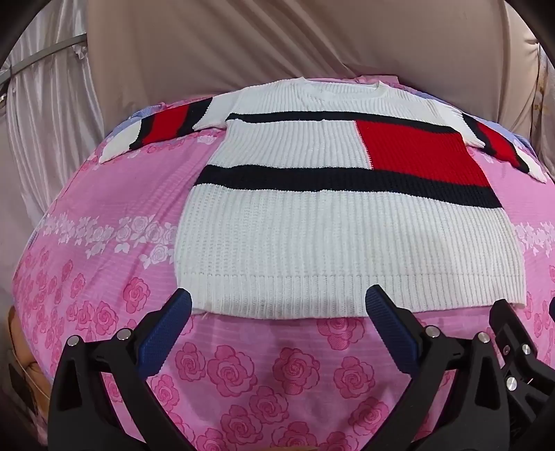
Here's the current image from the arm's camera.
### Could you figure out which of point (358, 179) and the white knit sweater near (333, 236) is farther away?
Point (358, 179)

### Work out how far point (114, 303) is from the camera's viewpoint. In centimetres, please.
15.6 centimetres

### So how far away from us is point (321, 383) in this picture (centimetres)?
11.3 centimetres

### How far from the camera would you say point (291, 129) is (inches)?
12.5 inches

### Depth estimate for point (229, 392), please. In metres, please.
0.113 metres

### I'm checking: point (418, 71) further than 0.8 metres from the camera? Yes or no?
No

